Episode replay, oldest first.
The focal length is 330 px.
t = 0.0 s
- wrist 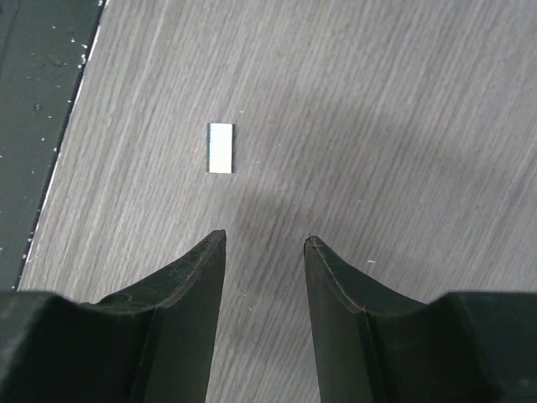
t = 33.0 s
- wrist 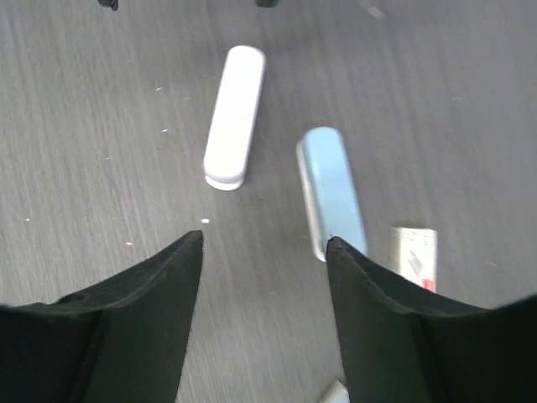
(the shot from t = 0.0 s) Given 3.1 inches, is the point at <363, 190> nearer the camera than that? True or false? False
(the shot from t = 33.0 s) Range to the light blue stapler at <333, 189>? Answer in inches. 9.3 inches
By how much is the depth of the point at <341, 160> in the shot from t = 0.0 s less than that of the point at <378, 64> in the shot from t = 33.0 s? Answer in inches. 5.0 inches
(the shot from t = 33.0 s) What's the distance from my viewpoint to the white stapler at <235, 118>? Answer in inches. 8.8 inches
